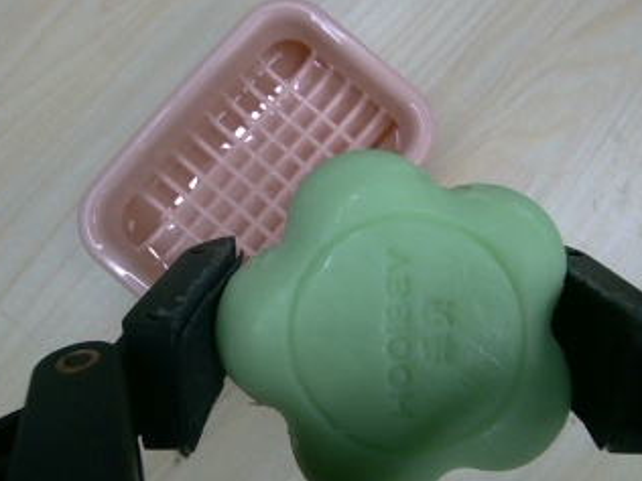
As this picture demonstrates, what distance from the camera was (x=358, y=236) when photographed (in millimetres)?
71

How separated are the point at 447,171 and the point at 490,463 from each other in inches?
5.33

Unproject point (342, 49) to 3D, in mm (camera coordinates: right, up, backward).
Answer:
(8, 72, -166)

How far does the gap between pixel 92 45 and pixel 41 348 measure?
5.19 inches

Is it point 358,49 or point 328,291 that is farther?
point 358,49

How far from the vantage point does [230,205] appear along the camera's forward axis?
177mm

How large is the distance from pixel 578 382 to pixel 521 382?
0.013 meters

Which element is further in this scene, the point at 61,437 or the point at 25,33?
the point at 25,33

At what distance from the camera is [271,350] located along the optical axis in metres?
0.073

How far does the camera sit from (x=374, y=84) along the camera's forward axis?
0.167 metres

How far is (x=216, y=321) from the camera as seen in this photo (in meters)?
0.080

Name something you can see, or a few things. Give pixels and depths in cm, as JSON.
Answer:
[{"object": "green flower-shaped soap bar", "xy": [395, 323], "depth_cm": 7.2}, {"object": "pink ribbed soap dish", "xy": [218, 167], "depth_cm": 17.6}]

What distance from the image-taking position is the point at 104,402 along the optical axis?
0.194 ft

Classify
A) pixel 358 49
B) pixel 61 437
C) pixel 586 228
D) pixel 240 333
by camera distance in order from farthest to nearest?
pixel 586 228 > pixel 358 49 > pixel 240 333 > pixel 61 437

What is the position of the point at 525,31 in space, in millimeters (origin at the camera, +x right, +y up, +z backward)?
(91, 93, -191)

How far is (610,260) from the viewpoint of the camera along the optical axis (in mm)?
186

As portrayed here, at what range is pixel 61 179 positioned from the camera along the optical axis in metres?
0.194

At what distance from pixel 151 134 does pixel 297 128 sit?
0.179 feet
